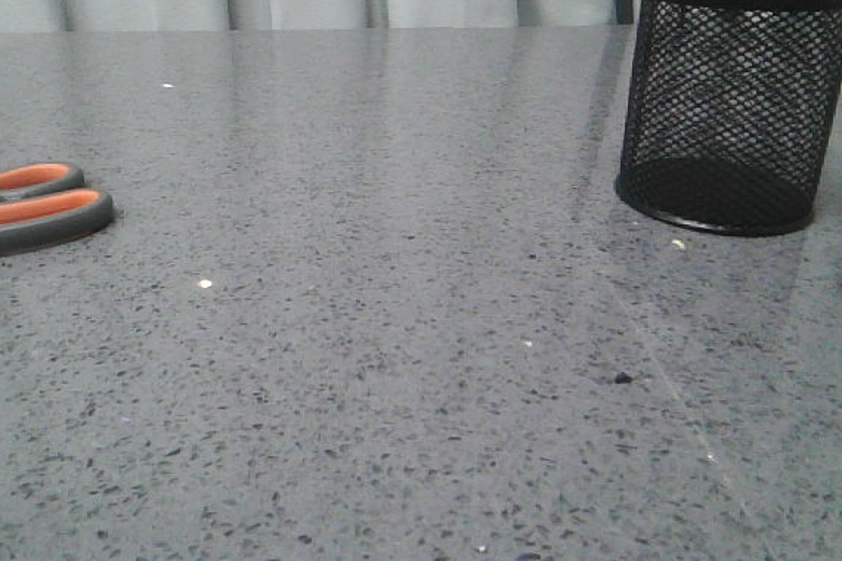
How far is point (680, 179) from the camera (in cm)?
29.9
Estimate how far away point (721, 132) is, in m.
0.28
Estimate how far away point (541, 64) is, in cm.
76.4
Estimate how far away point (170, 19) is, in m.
0.70
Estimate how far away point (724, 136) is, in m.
0.28
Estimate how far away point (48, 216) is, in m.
0.31
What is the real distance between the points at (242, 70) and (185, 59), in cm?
7.2
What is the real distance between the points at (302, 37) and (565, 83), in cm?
27.4
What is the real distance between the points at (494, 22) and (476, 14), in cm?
2.0
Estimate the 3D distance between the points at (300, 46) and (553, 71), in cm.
26.6
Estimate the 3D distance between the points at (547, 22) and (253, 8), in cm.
30.1
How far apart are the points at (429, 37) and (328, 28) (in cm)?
9.9
